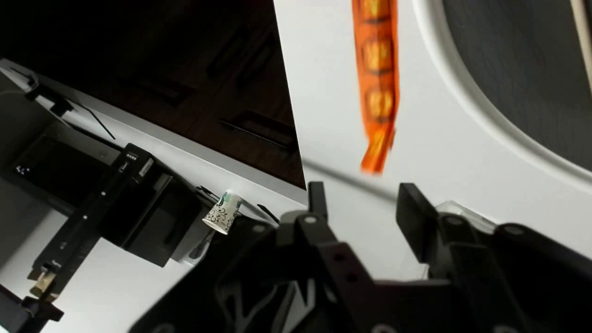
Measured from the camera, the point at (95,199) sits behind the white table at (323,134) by 55 cm.
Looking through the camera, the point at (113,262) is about 141 cm away.
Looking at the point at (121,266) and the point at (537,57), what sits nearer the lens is the point at (537,57).
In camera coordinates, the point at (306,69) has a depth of 39 cm.
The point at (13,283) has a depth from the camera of 141 cm.
